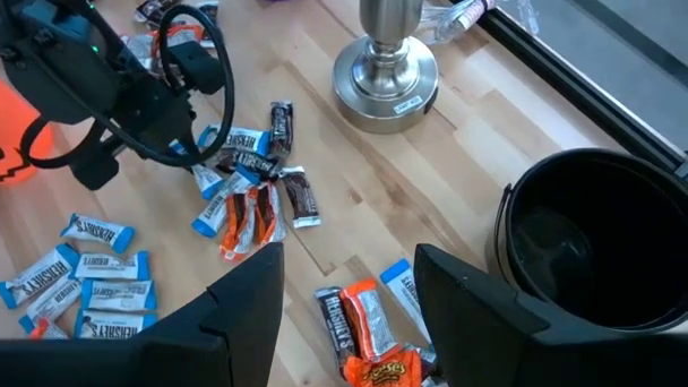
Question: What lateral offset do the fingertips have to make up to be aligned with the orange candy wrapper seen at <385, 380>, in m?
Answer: Right 0.045 meters.

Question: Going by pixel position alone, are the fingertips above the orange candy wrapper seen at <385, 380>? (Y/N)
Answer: Y.

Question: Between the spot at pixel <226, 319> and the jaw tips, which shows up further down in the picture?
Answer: The spot at pixel <226, 319>.

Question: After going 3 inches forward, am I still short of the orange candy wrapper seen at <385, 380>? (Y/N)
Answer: Y.

